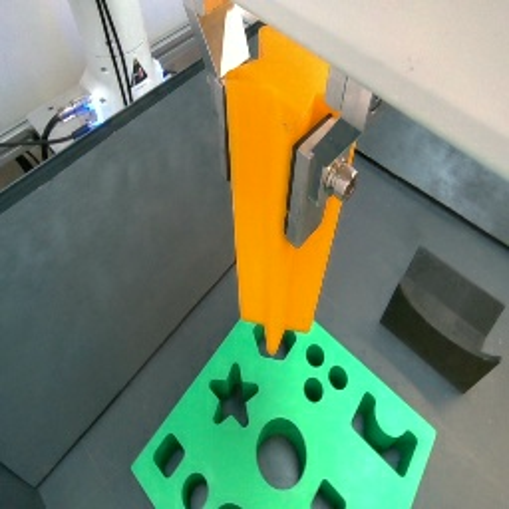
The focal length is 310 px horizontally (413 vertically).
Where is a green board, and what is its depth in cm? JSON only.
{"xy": [356, 444], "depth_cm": 32.4}
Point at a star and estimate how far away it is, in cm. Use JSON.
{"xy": [231, 392], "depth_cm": 39.3}
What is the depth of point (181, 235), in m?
0.44
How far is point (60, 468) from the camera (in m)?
0.36
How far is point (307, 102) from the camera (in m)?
0.12
